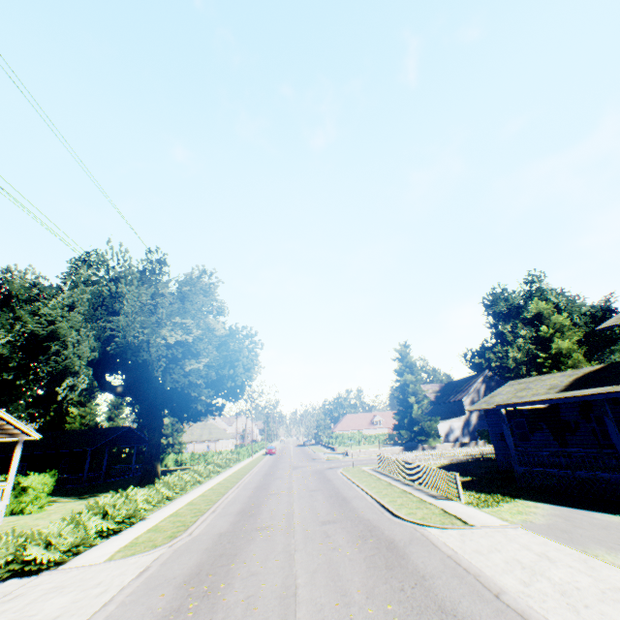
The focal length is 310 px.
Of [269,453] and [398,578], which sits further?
[269,453]

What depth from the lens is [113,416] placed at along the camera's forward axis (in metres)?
51.4

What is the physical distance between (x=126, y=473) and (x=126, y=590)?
4028cm

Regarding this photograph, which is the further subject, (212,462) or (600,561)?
(212,462)

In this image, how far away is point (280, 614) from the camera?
22.0 feet

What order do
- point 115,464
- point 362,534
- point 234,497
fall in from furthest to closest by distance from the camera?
point 115,464 → point 234,497 → point 362,534

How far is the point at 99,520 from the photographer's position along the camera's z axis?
12.8 m

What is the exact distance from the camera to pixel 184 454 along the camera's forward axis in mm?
48438

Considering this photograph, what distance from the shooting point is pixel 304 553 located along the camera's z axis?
9.94m

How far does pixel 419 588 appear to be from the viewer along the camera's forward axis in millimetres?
7316

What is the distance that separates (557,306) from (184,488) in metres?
66.1

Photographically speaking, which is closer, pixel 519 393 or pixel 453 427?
pixel 519 393

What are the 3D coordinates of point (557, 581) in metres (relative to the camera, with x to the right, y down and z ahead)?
(5.64, 6.19, 7.06)

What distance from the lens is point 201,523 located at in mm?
14523

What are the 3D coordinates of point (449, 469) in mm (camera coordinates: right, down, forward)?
(11522, 13117, 25516)

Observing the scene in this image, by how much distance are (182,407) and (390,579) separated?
2805 cm

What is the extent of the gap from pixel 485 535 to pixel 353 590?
559cm

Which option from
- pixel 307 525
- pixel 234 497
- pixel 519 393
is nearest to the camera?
pixel 307 525

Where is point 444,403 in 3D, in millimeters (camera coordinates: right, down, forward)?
(24021, 16737, 55500)

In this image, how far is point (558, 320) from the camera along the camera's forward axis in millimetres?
34000

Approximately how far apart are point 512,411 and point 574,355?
58.6ft

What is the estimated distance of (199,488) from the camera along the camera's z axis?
24.2 metres

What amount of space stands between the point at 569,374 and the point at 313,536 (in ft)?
73.9
